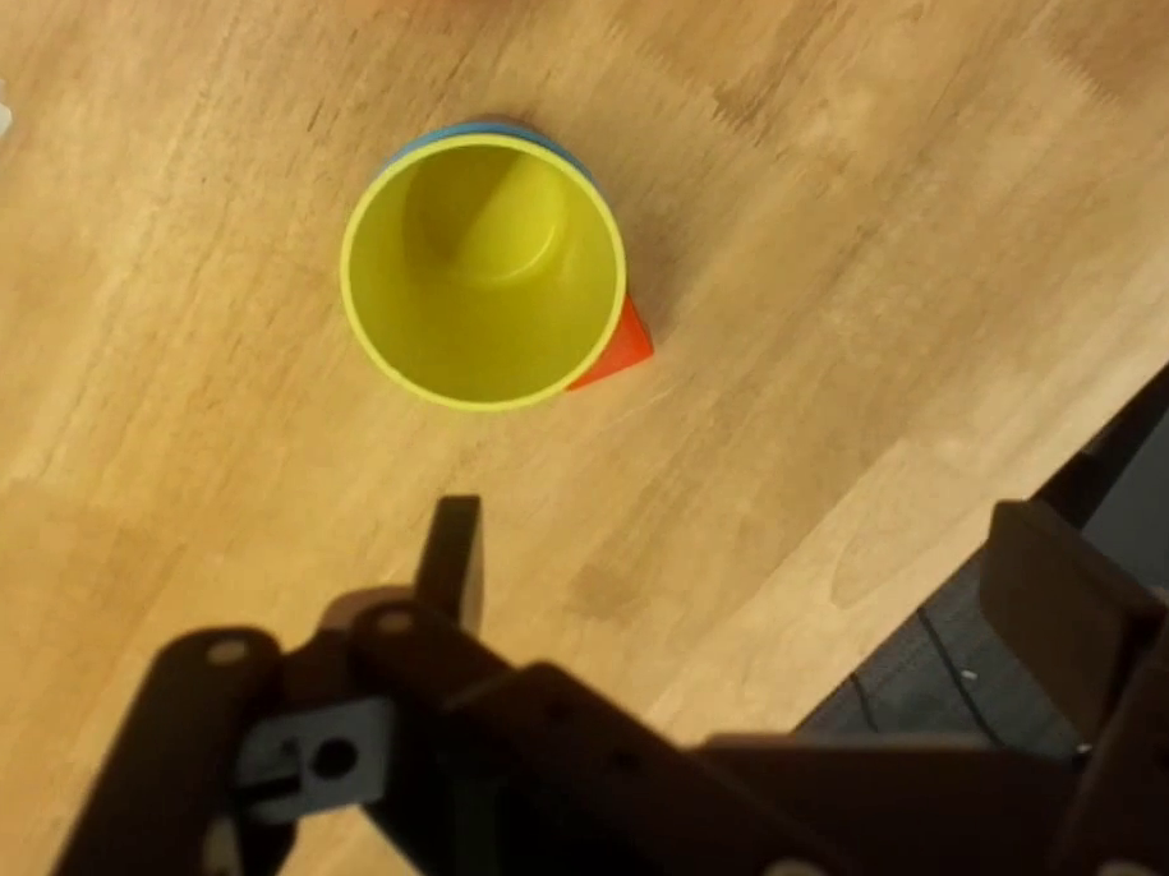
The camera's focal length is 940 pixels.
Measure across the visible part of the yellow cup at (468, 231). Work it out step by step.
Physical span: about 8.2 cm
Edge pixels: (436, 133), (526, 405)
Span in the image = sqrt((526 - 436)^2 + (405 - 133)^2) = 287 px
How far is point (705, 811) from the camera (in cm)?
7.5
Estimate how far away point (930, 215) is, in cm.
35.9
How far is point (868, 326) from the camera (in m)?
0.38
